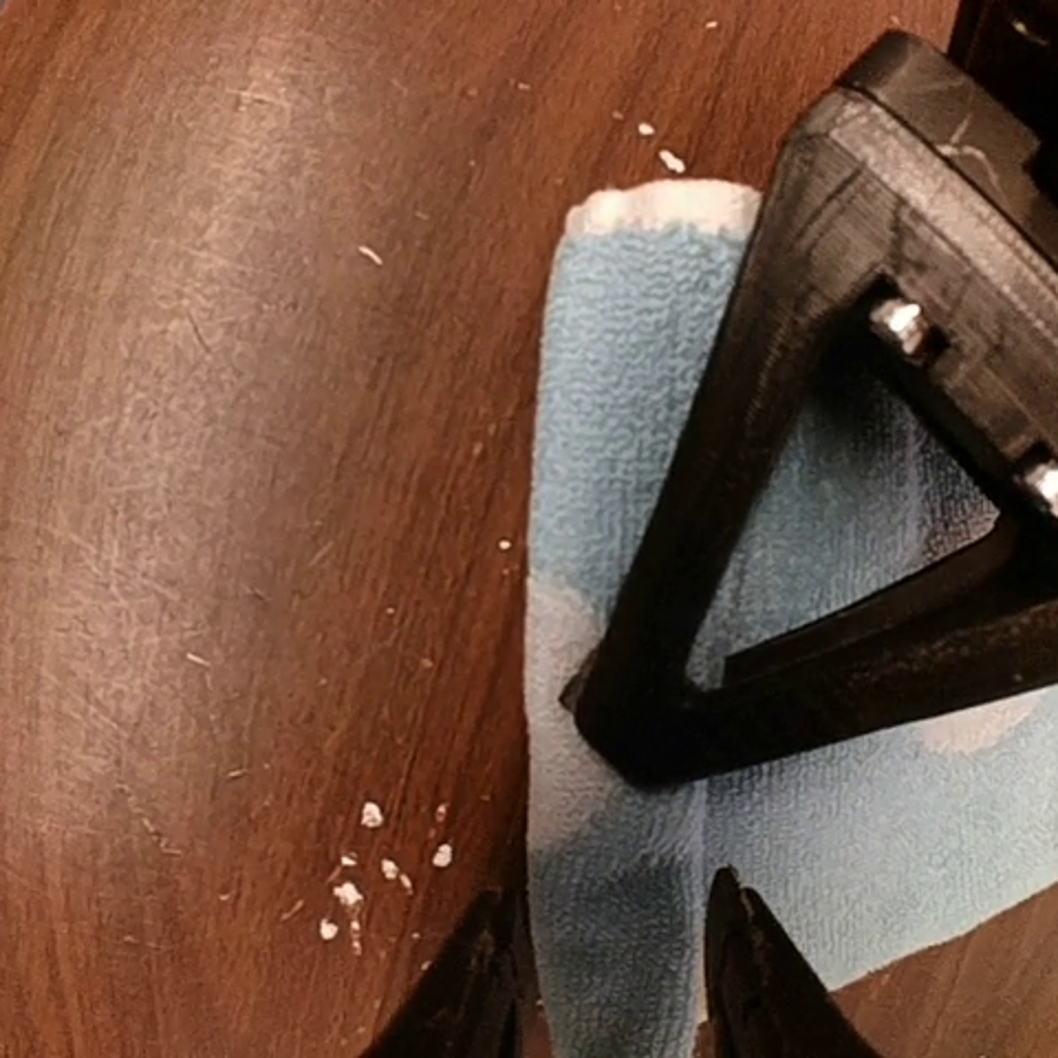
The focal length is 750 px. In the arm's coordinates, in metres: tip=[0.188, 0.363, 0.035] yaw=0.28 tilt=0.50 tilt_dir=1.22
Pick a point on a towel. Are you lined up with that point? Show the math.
Towel: at (891, 838)
Spot straight below the gripper: (604, 904)
Offset right in the picture ≈ 0.054 m
Offset up in the picture ≈ -0.003 m
Picture right, in the arm's axes = (cos(yaw), sin(yaw)) = (cos(0.28), sin(0.28)) = (0.961, 0.276)
Picture up, in the arm's axes = (-sin(yaw), cos(yaw)) = (-0.276, 0.961)
Move = offset right × picture right + offset up × picture up = 0.054 × (0.961, 0.276) + (-0.003) × (-0.276, 0.961) = (0.053, 0.012) m
Goal = tip + move = (0.188, 0.363) + (0.053, 0.012) = (0.241, 0.375) m
Length of the move = √(0.053² + 0.012²) = 0.054 m
Lined up (within 0.02 m)? 0.054 ≥ 0.02, so no
